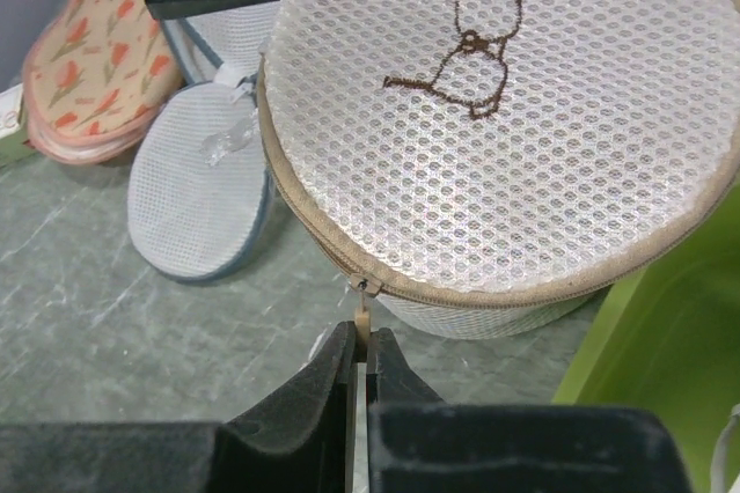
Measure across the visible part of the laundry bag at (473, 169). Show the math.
Real span ≈ 13.6 cm
Edges: (271, 169), (738, 169)
Span in the image = 738 - 271 = 467 px
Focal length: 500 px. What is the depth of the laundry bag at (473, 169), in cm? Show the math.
Distance from the camera = focal length × real span / span in the image = 500 × 13.6 / 467 = 14.6 cm
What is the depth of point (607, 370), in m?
0.226
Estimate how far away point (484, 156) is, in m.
0.148
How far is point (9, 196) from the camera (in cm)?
50.4
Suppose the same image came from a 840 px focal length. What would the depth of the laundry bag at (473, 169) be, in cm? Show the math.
Distance from the camera = focal length × real span / span in the image = 840 × 13.6 / 467 = 24.5 cm
